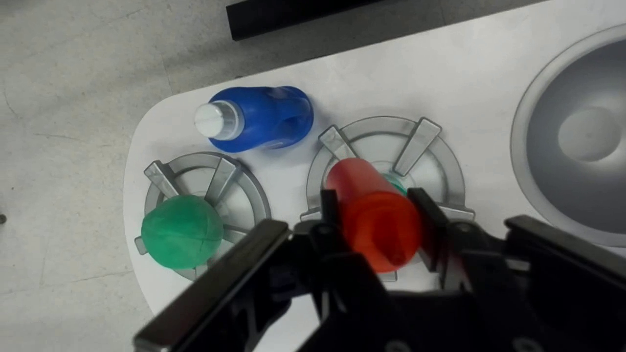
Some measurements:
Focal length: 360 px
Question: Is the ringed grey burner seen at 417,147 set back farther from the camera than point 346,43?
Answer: no

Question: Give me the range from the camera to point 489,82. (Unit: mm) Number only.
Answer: 286

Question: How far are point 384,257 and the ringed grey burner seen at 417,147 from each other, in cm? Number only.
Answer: 15.9

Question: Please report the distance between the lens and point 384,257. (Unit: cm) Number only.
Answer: 14.3

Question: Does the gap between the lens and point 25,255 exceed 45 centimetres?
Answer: yes

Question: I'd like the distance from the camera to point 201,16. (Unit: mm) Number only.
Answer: 797

